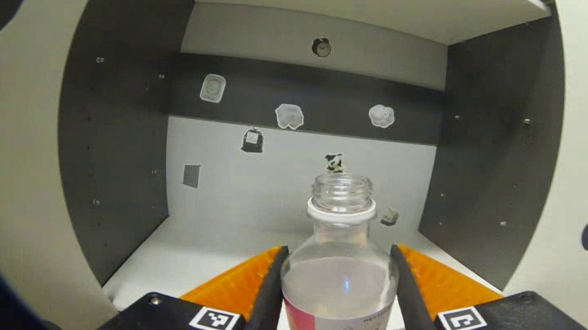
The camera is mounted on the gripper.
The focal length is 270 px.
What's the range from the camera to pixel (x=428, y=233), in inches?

17.5 in

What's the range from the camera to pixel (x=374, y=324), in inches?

4.1 in

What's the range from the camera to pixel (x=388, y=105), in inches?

16.6 in

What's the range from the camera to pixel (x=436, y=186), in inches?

17.1 in

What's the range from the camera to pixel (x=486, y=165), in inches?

12.2 in

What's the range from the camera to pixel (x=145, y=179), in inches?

13.9 in

